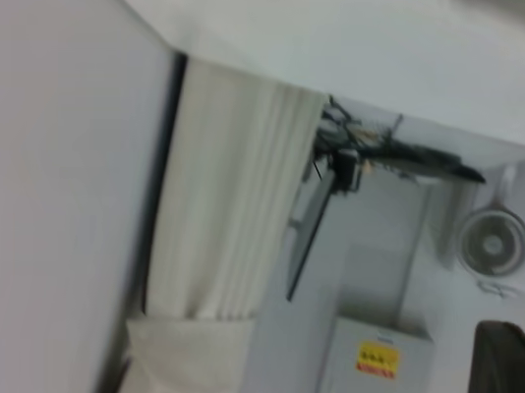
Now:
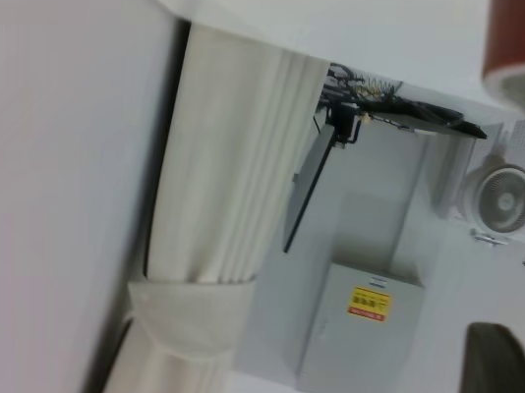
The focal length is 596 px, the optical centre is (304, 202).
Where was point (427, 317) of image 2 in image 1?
[437, 372]
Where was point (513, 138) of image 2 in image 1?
[515, 184]
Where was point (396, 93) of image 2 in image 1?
[394, 136]
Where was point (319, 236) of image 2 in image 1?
[323, 290]
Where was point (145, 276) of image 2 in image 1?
[143, 313]
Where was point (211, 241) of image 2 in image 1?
[210, 275]
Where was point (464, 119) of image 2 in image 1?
[462, 162]
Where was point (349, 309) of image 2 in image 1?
[357, 365]
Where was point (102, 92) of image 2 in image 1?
[99, 122]
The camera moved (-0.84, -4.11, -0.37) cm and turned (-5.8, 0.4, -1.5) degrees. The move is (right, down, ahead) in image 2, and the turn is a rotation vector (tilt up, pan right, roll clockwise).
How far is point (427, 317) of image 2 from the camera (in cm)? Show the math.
In image 1: (437, 372)
Lens distortion: small
Without the rotation = (437, 372) rotated by (5.8, -0.4, 1.5) degrees = (426, 311)
Shift in y = 311 - 317 = -6 px, too small to triangulate
Estimated depth: about 363.1 cm
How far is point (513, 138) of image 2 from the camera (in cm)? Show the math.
In image 1: (515, 184)
Lens distortion: small
Without the rotation = (515, 184) rotated by (5.8, -0.4, 1.5) degrees = (513, 129)
Shift in y = 129 - 138 = -9 px, too small to triangulate
Estimated depth: about 310.2 cm
